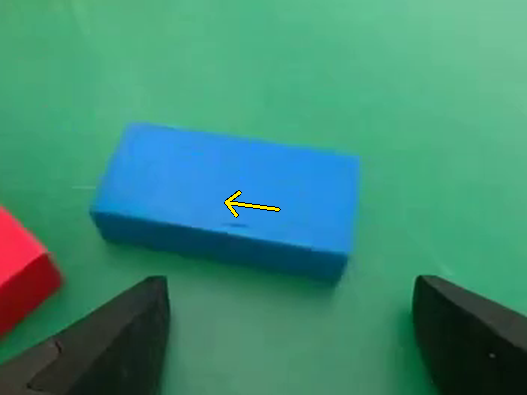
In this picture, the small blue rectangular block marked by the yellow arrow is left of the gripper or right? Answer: left
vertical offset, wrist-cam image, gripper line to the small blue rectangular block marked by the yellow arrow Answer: up by 19 millimeters
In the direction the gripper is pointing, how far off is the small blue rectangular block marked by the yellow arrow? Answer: 9 millimeters
